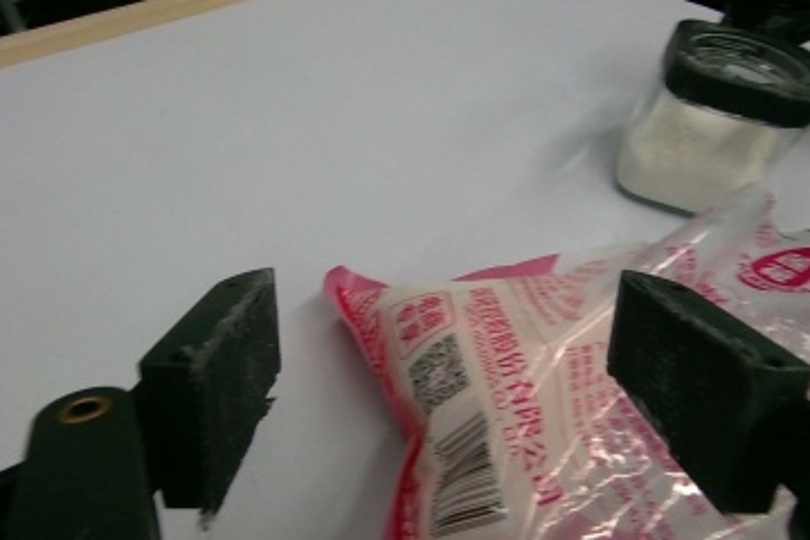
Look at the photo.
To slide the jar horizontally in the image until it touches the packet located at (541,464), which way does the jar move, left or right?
left

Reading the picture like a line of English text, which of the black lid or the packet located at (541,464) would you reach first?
the packet

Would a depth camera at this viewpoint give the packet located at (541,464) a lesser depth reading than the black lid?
yes

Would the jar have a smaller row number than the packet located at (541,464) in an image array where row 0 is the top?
yes

